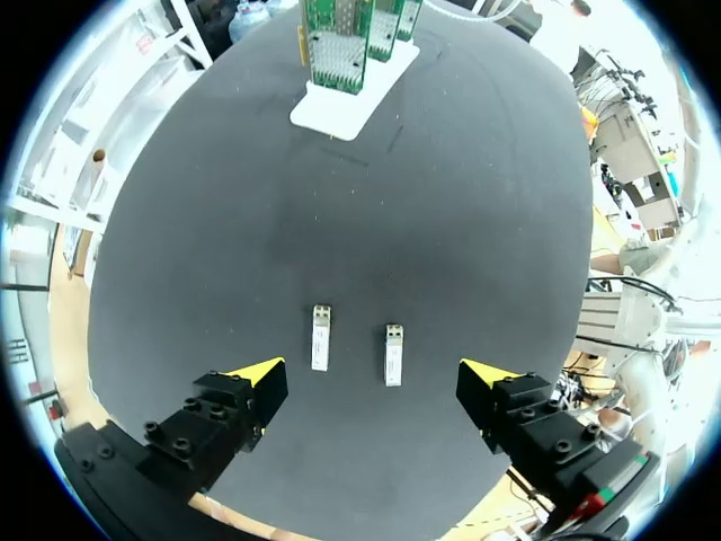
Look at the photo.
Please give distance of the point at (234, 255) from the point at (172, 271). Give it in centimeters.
8.4 cm.
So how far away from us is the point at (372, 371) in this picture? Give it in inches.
8.1 in.
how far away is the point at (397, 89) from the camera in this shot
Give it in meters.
0.228 m.
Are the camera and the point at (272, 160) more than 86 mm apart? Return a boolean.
True
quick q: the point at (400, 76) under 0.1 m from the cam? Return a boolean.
False
